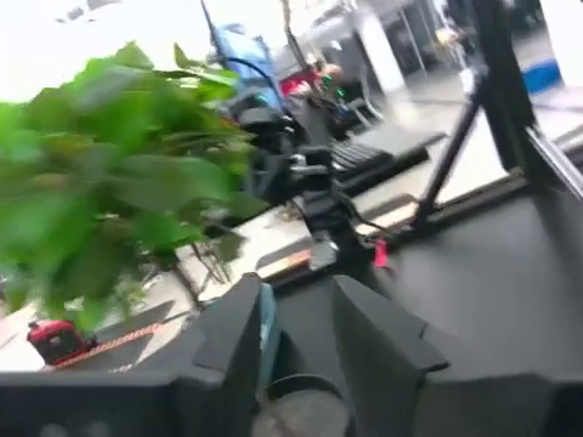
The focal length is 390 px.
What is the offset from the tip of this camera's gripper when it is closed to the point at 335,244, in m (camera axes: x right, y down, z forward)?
(0.080, 0.029, 0.636)

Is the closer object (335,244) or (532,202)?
(532,202)

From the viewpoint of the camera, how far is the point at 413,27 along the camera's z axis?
3.38 meters

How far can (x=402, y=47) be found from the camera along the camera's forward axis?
343.2cm

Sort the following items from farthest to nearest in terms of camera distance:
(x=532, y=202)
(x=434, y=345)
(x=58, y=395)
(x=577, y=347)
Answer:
1. (x=532, y=202)
2. (x=577, y=347)
3. (x=434, y=345)
4. (x=58, y=395)

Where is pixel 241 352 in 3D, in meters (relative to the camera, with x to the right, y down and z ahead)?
(-0.009, 0.023, 0.066)

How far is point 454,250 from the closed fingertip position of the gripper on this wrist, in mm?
506

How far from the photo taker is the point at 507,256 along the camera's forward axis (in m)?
0.50

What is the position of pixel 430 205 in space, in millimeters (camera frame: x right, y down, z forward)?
(239, -22, 698)

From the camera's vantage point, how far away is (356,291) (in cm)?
9.4

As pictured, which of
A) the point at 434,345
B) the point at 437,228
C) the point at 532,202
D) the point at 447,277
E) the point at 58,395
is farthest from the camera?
the point at 437,228

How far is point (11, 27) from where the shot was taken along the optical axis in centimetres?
238.3

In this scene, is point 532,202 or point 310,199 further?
point 310,199

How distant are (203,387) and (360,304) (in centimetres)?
5.0

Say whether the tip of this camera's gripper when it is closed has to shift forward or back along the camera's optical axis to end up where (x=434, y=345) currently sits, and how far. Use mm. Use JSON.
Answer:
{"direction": "back", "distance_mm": 42}

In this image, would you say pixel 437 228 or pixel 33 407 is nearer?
pixel 33 407

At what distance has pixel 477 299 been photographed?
462 mm

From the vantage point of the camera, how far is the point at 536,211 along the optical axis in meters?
0.55

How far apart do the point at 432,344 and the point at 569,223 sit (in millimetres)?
535

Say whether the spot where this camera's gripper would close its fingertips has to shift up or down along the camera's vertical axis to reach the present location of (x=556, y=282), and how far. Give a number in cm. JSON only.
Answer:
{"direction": "down", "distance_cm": 4.7}

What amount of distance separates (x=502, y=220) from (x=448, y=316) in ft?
0.64

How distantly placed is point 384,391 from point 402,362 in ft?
0.04

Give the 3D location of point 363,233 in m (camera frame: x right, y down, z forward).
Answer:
(0.132, 0.028, 0.738)

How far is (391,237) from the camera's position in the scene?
68.4 cm

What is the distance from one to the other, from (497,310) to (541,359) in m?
0.08

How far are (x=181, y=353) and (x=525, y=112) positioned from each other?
756 mm

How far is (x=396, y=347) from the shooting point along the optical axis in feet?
0.22
